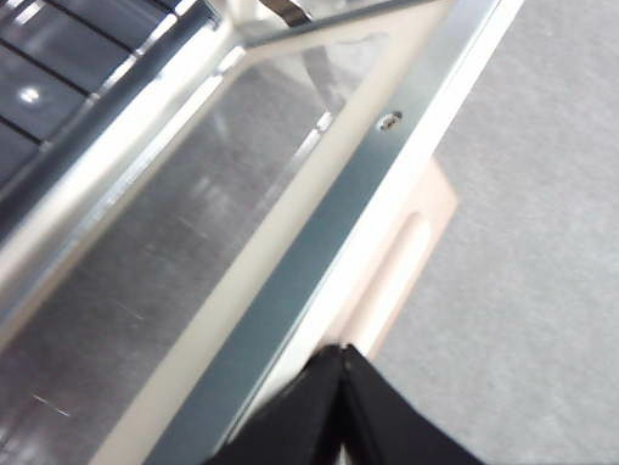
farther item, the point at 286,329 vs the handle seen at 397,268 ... handle seen at 397,268
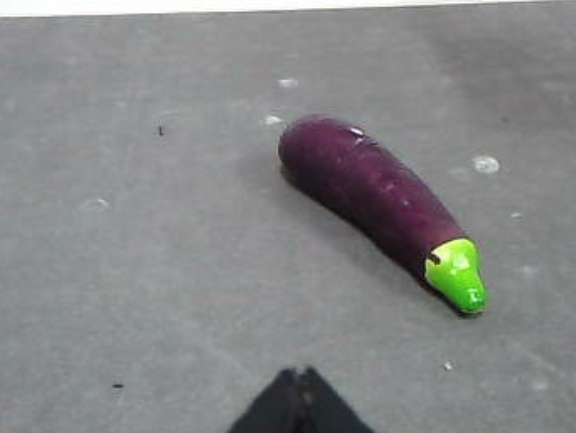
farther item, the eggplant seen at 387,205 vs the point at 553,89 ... point at 553,89
